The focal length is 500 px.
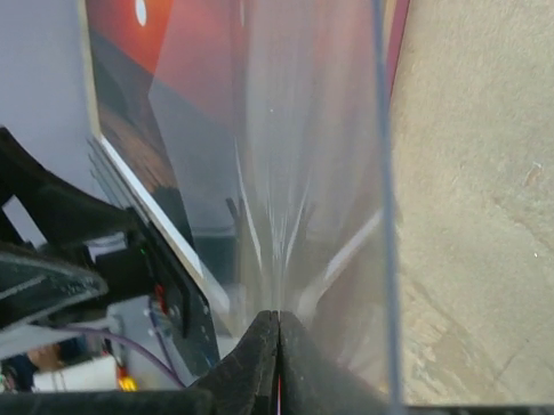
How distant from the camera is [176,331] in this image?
58.4cm

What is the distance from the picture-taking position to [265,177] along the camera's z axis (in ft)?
1.038

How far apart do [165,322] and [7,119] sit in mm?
373

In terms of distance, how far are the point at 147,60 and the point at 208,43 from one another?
0.129 meters

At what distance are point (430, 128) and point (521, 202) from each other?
4.7 cm

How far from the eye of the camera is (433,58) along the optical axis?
187mm

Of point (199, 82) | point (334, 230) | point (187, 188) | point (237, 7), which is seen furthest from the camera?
point (187, 188)

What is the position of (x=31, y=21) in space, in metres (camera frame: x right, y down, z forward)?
(-0.324, -0.245, 0.670)

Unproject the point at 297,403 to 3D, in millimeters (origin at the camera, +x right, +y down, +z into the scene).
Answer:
(3, 31, 76)

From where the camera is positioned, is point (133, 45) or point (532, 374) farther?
point (133, 45)

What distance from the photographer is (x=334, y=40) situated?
0.234 metres

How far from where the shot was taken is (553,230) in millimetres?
159

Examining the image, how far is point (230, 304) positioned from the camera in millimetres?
400

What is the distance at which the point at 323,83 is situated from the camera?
0.811ft

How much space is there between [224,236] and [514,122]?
10.31 inches

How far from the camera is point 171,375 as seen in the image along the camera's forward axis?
666 mm

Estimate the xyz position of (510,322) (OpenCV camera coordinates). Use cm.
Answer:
(8.7, 4.3, 18.0)

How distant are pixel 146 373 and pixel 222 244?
19.92 inches

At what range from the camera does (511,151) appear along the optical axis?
167 millimetres

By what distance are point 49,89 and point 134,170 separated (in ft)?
0.813

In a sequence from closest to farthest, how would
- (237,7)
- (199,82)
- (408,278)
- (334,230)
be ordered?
(408,278), (334,230), (237,7), (199,82)

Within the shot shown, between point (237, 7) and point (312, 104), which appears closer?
point (312, 104)

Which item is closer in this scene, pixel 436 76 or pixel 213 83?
pixel 436 76
